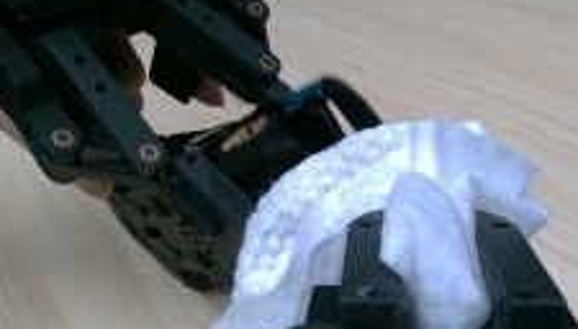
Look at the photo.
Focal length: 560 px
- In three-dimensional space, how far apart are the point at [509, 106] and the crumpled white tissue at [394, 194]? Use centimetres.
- I'd say 26.4 centimetres.
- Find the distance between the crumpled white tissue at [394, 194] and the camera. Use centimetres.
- Looks like 9.2 centimetres.
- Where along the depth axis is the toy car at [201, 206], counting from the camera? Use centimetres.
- It's about 17.0 centimetres away.
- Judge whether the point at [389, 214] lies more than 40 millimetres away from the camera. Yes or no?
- yes
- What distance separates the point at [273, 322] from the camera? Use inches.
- Roughly 3.8 inches from the viewpoint.
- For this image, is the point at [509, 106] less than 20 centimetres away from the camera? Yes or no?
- no
